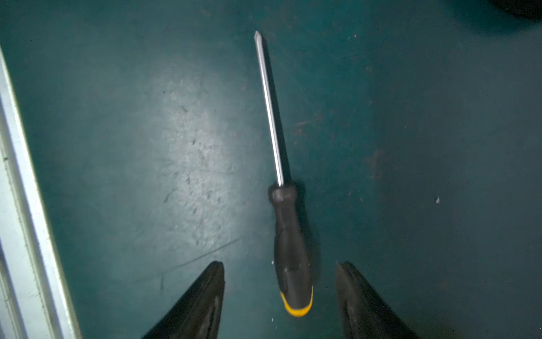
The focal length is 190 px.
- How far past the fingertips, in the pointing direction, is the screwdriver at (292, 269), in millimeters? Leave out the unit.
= 32
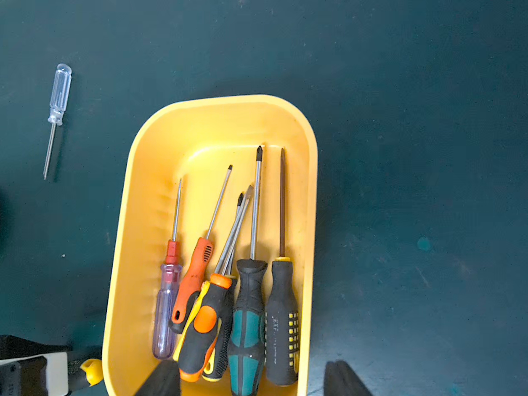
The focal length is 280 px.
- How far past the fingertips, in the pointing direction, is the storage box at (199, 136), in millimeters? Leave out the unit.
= 234
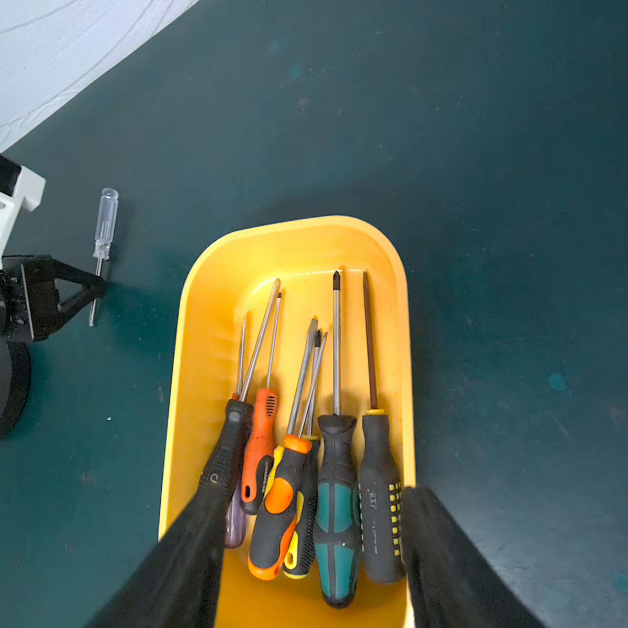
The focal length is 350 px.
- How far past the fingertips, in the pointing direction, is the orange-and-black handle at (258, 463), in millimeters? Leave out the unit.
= 128
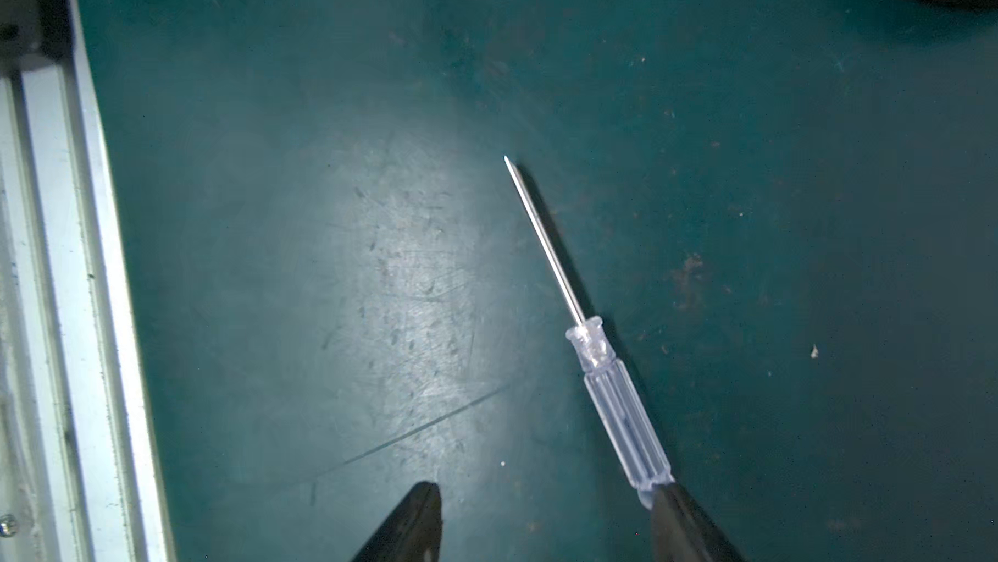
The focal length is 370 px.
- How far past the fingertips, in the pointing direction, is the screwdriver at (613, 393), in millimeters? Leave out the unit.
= 67
